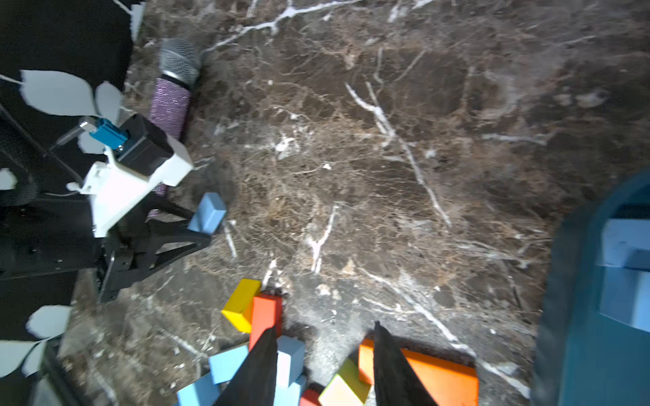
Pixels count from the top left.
<question>how far in front of the tool tip is the purple microphone at (x=171, y=102), along the approach
A rough figure will do. Don't use digits.</question>
<answer>twenty-eight centimetres</answer>
<question>How much up or down, in gripper terms, separates the jaws' aim from the purple microphone at (x=171, y=102)? A rough figure will do. Don't use digits.</question>
<answer>up by seven centimetres</answer>
<question>To center the gripper on the purple microphone at (x=171, y=102), go left or right?</question>
<answer>left</answer>
